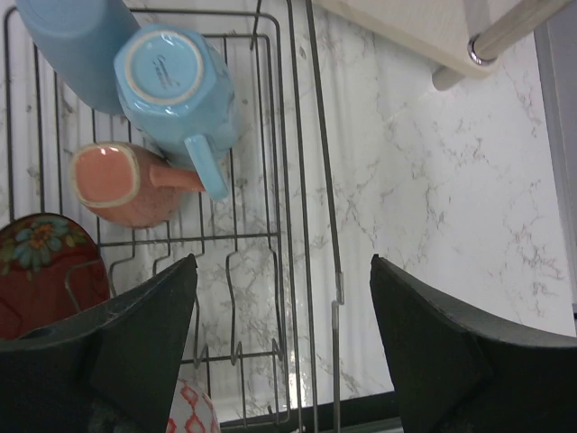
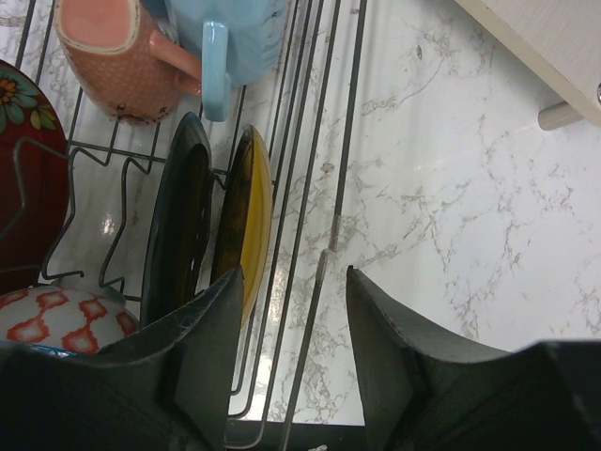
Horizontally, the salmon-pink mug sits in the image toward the left.
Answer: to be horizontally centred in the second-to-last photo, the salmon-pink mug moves right.
